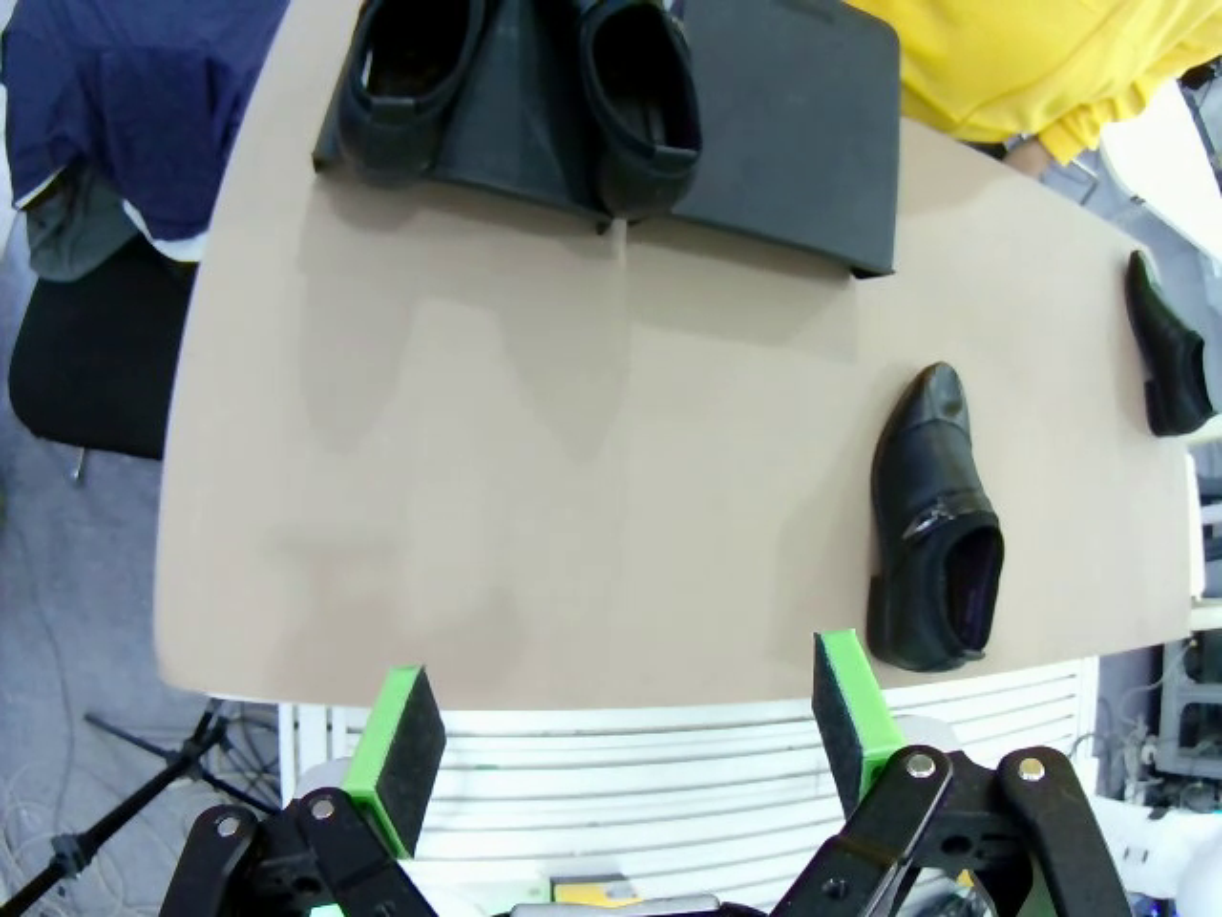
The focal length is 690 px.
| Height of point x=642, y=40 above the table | 15.4cm |
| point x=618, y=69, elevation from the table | 12.5cm |
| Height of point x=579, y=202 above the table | 5.9cm |
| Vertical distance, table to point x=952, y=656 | 7.5cm |
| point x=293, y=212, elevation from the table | 0.0cm |
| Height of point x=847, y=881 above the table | 40.4cm |
